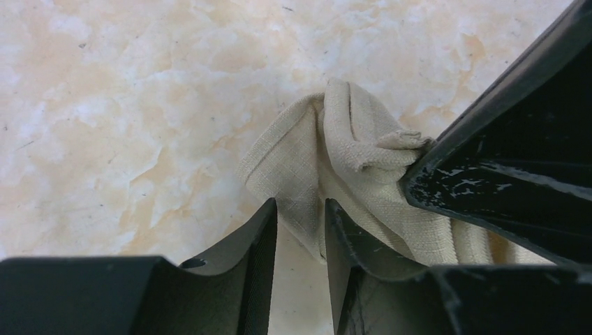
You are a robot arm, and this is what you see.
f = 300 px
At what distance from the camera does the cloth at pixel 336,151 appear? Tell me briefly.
Estimated at 125 mm.
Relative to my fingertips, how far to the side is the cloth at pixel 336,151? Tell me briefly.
For the cloth at pixel 336,151: 15 mm right.
